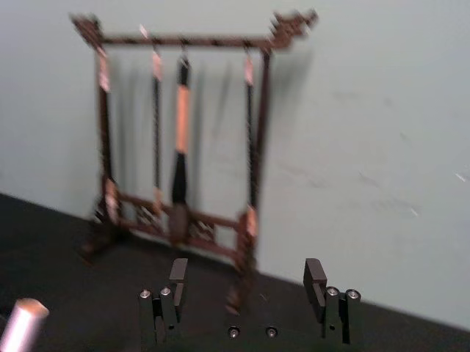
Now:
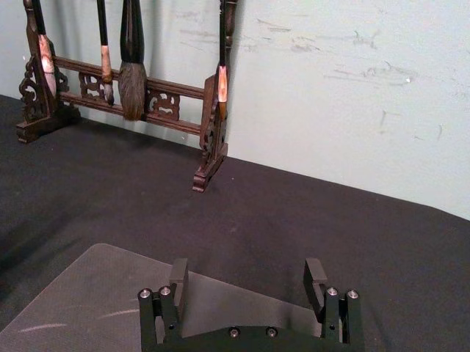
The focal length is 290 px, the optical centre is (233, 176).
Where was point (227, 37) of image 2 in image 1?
[255, 184]
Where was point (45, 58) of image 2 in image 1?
[110, 196]
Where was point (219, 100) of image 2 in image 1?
[249, 232]
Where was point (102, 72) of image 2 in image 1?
[153, 206]
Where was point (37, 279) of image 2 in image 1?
out of view
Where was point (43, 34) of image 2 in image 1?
[111, 178]
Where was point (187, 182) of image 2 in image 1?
[222, 303]
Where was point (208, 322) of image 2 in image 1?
out of view
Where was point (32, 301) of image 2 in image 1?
out of view
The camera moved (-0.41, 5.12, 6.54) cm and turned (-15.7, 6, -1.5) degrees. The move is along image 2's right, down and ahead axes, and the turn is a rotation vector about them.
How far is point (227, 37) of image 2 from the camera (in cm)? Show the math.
Same point in image 1: (255, 184)
Lens distortion: small
With the camera's turn undone = (255, 184) rotated by (15.7, -6, 1.5) degrees = (225, 103)
Disparity in y = 103 - 37 = 66 px
Pixels from centre = 103 - 176 = -73 px
Depth = (focal length · move down - pixels from centre · move ahead) / disparity = (290 · 5.12 - (-73) · 6.54) / 66 = (1484.8 - (-477.42)) / 66 = 1962.22 / 66 = 29.7 cm
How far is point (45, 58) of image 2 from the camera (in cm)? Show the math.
Same point in image 1: (110, 196)
Lens distortion: small
With the camera's turn undone = (110, 196) rotated by (15.7, -6, 1.5) degrees = (70, 111)
Disparity in y = 111 - 58 = 53 px
Pixels from centre = 111 - 176 = -65 px
Depth = (focal length · move down - pixels from centre · move ahead) / disparity = (290 · 5.12 - (-65) · 6.54) / 53 = (1484.8 - (-425.1)) / 53 = 1909.9 / 53 = 36.0 cm
